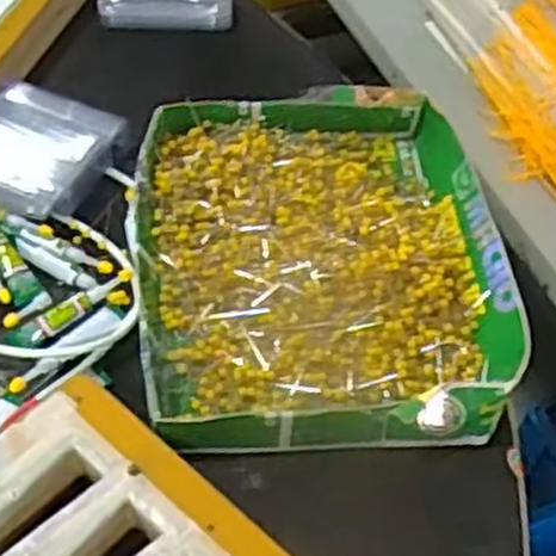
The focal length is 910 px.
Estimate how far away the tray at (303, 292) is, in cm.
57.2
